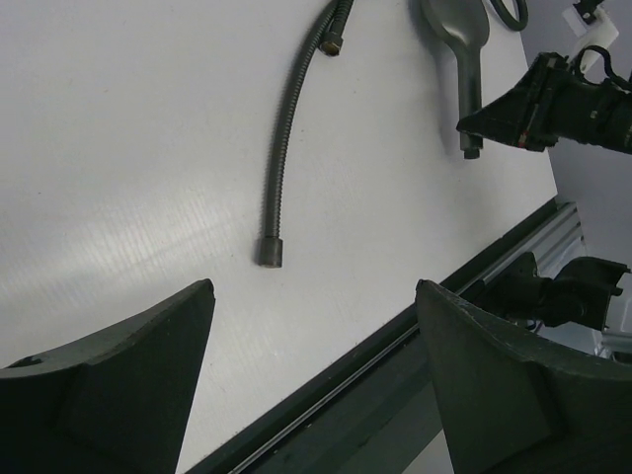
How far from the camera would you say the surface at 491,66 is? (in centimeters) 59.5 cm
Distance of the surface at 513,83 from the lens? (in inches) 24.9 in
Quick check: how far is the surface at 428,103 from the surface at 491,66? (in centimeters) 18.2 cm
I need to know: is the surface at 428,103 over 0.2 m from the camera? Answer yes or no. Yes
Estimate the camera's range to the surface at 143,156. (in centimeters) 30.2 cm
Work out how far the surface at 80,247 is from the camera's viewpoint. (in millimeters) 276 mm
